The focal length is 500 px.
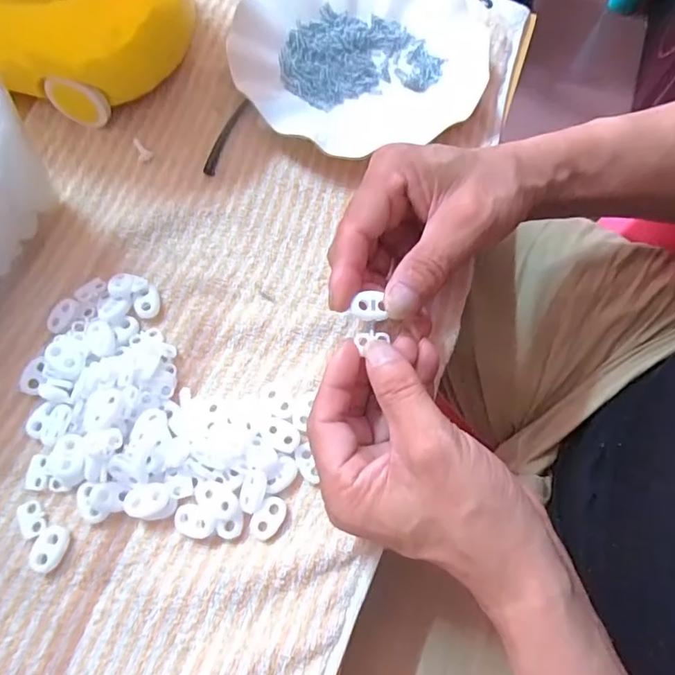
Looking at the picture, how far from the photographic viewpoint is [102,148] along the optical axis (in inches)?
13.48

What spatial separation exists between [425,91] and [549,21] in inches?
41.42

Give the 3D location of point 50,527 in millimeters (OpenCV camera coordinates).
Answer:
(-149, 99, 259)

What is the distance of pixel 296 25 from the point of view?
380mm

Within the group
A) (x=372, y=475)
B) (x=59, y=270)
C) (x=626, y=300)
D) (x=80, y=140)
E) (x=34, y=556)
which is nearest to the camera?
(x=372, y=475)

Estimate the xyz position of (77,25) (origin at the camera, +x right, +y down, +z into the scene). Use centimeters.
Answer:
(-14.7, -17.6, 28.1)

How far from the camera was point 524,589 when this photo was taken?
200 millimetres

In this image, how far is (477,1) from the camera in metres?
0.40

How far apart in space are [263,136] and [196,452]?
0.22m

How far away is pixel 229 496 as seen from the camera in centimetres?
26.6

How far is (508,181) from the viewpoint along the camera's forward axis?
0.24 meters

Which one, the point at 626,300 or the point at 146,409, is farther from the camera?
the point at 626,300

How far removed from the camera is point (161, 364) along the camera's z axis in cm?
28.7

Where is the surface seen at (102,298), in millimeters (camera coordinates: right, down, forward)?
(-143, -24, 304)

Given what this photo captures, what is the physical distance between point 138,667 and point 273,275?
22.2 cm

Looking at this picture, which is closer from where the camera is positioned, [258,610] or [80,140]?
[258,610]

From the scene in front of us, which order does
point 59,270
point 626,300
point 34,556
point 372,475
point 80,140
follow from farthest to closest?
1. point 626,300
2. point 80,140
3. point 59,270
4. point 34,556
5. point 372,475

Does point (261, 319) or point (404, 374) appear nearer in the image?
point (404, 374)

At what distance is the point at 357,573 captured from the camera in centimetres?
26.3

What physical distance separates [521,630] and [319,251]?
0.752ft

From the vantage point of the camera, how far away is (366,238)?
9.86 inches

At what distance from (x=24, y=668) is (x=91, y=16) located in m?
0.34

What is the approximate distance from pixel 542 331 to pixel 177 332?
11.04 inches
